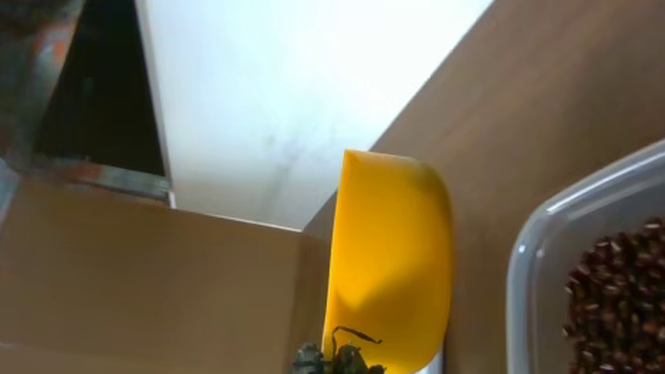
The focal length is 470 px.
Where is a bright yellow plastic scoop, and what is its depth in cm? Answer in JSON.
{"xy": [390, 271], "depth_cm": 10.8}
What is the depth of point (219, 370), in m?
1.170
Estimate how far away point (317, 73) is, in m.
0.636
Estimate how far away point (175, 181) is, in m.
1.098
